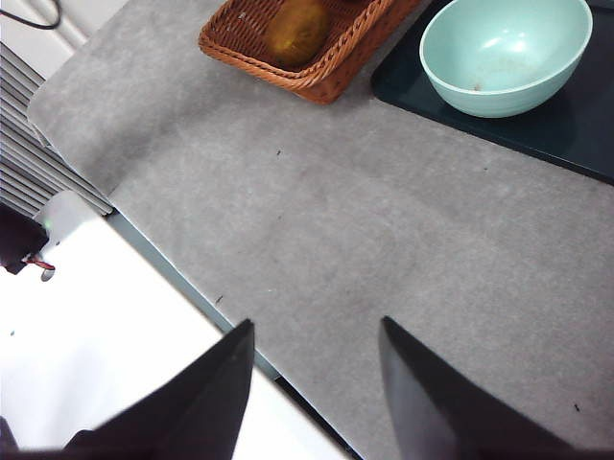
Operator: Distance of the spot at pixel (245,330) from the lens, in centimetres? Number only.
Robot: 11.3
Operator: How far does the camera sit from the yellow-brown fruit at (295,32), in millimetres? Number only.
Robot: 436
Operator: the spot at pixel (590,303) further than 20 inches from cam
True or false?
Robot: false
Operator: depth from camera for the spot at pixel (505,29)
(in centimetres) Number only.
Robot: 37.8
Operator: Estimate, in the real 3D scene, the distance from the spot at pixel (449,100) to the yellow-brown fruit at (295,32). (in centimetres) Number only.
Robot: 18.1
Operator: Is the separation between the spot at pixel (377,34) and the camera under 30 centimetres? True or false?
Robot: false
